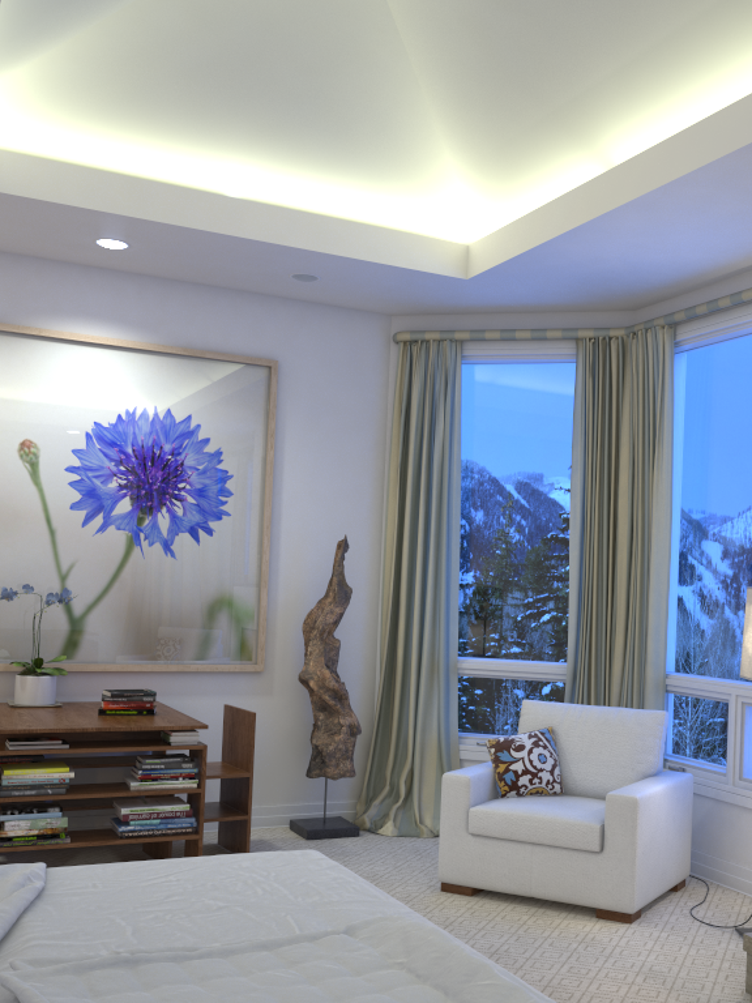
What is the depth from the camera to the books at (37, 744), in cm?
418.9
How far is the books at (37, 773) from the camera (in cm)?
420.2
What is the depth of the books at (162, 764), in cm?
442.1
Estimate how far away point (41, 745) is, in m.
4.183
